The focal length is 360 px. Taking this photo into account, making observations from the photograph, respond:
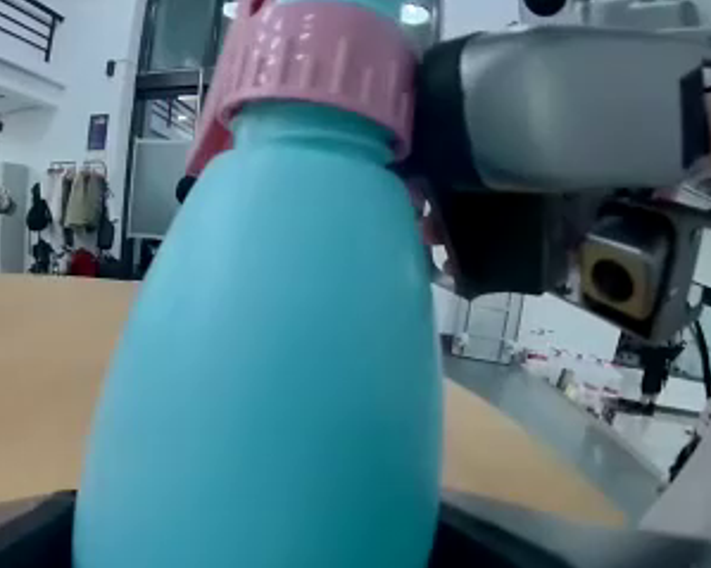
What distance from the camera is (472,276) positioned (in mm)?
126

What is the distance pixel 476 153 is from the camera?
79mm

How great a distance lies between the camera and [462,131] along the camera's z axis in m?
0.078

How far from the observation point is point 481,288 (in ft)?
0.415

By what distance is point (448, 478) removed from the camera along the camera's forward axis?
8.33 inches

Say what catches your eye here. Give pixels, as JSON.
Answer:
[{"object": "teal spray bottle", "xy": [272, 428]}]

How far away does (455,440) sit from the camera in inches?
10.45

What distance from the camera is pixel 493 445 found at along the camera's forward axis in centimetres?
26.6

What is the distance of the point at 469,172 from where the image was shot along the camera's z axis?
8.3cm
